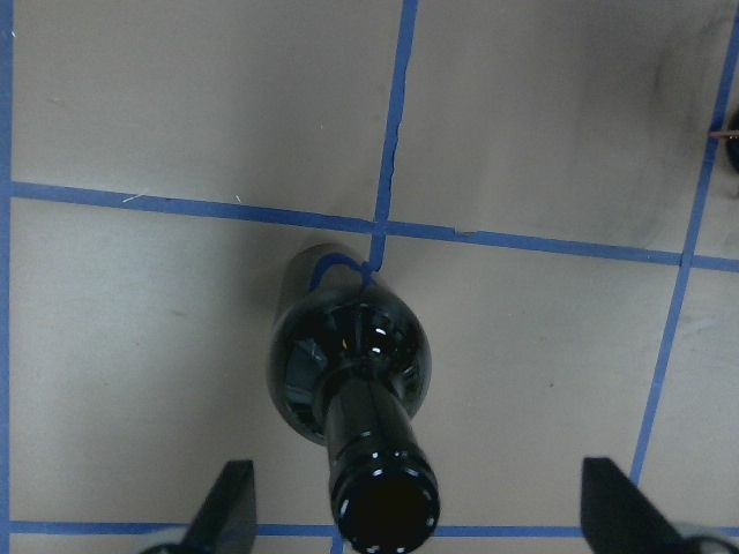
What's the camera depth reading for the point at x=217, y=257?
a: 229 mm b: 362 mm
b: 362 mm
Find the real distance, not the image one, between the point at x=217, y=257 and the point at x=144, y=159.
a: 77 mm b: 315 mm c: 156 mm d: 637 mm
a: 77 mm
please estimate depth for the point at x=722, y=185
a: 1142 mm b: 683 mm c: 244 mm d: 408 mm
d: 408 mm
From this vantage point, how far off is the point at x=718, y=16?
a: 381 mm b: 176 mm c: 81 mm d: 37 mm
a: 381 mm
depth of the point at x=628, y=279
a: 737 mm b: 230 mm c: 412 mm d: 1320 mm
c: 412 mm
